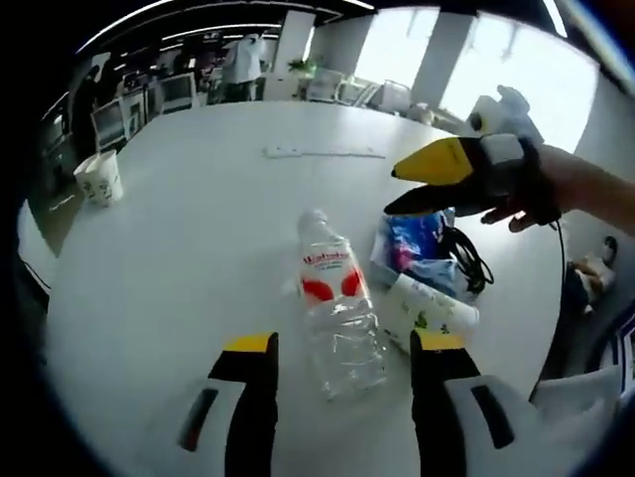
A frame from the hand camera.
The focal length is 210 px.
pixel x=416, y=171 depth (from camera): 0.11 meters
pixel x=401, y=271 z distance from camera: 0.21 meters
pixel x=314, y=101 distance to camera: 2.52 meters
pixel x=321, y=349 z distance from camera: 0.14 meters
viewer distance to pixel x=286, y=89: 2.29 meters
